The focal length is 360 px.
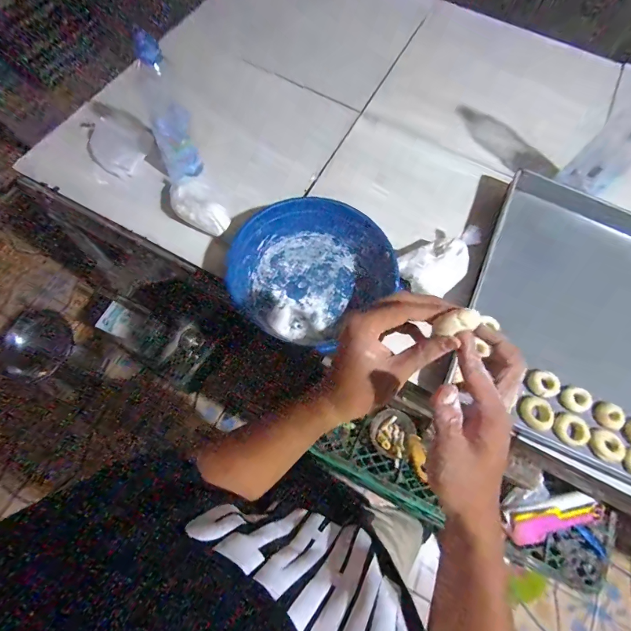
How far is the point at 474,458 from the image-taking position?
27.6cm

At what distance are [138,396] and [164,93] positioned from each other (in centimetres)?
46.9

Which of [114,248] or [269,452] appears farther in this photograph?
[269,452]

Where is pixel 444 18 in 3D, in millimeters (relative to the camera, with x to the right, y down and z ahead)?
(223, -512, 617)

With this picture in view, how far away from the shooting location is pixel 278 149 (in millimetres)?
677

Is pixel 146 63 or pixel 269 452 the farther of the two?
pixel 146 63

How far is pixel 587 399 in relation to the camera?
56.3cm

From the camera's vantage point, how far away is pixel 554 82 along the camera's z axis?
635 mm

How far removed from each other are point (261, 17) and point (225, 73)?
95 millimetres

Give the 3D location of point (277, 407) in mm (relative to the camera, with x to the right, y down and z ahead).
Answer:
(-50, 122, 472)

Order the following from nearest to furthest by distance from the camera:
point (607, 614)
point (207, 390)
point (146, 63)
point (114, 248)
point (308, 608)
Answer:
1. point (308, 608)
2. point (114, 248)
3. point (207, 390)
4. point (146, 63)
5. point (607, 614)

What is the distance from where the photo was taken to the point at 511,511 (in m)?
0.66

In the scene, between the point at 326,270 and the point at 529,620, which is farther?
the point at 529,620

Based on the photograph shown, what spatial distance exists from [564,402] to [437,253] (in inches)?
12.40

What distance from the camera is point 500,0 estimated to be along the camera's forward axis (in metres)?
0.58

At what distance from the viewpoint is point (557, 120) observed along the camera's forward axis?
2.179 feet

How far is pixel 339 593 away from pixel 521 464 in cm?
53.5

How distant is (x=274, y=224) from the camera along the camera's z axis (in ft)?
1.97

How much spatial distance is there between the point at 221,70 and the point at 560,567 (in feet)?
3.46

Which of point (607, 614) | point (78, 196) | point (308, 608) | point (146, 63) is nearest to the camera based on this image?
point (308, 608)

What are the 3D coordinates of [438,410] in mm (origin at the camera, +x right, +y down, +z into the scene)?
(92, 71, 268)

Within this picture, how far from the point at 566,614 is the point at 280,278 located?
5.413 feet

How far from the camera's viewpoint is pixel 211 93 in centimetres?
58.6
